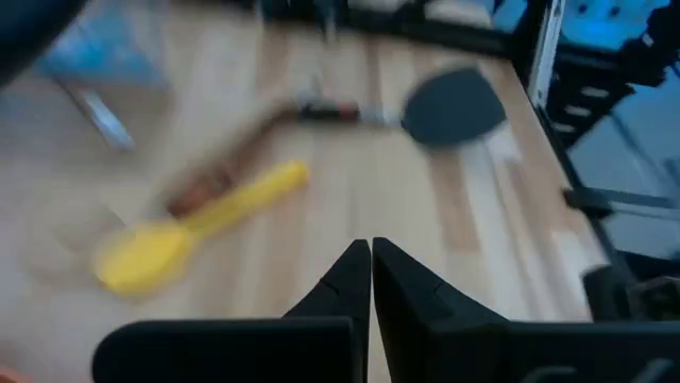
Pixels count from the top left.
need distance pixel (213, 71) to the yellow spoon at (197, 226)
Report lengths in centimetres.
22.4 centimeters
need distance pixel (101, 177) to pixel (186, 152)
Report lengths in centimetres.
7.6 centimeters
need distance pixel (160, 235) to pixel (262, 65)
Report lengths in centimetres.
26.6 centimeters
